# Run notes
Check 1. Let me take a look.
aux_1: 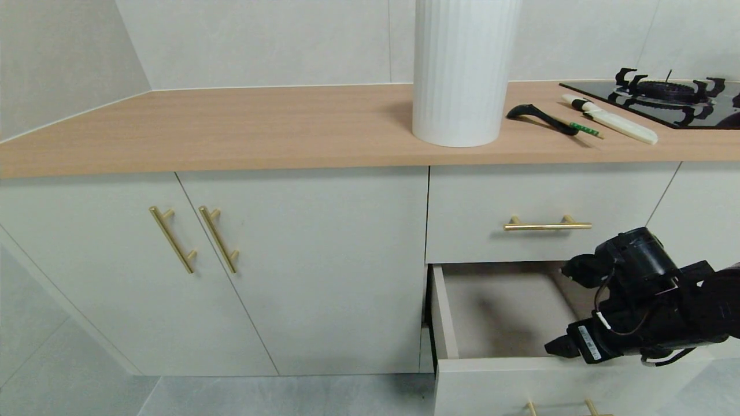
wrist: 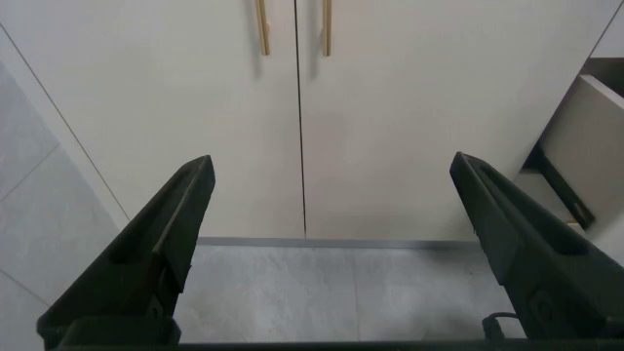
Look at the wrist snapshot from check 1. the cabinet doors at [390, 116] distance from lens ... 47.1 centimetres
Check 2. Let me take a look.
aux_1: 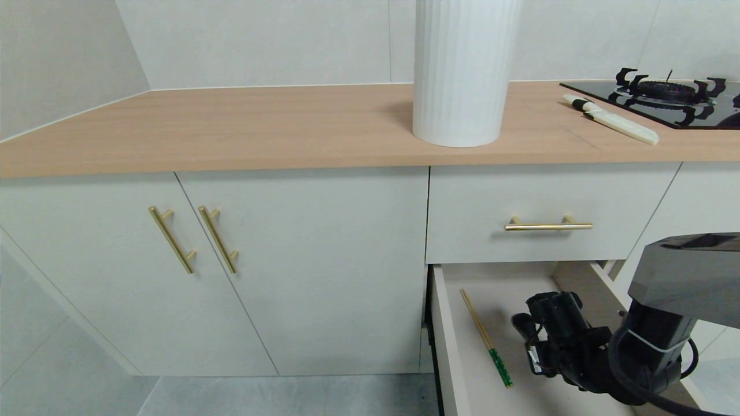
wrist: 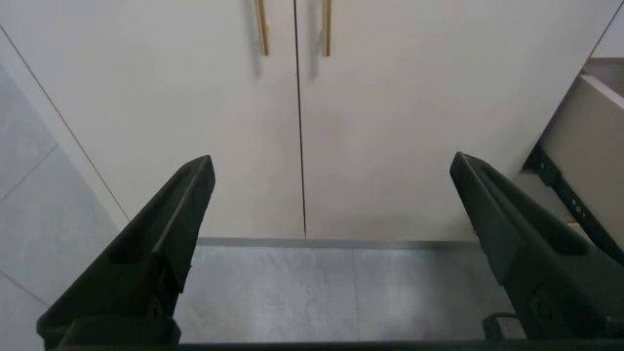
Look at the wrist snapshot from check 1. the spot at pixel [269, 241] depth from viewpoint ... 80.9 centimetres
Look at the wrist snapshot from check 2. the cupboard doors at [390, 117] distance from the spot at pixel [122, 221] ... 57.4 centimetres
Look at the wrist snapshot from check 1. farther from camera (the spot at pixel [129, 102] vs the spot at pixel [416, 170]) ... The spot at pixel [416, 170]
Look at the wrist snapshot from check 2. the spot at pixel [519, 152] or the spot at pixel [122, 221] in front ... The spot at pixel [519, 152]
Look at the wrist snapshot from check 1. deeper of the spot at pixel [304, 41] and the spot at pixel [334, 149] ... The spot at pixel [334, 149]
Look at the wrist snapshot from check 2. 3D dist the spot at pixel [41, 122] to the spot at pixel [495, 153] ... 71.1 centimetres
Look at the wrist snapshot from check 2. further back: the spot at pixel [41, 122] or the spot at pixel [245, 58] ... The spot at pixel [41, 122]
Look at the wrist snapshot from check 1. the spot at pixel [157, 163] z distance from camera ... 54.9 centimetres
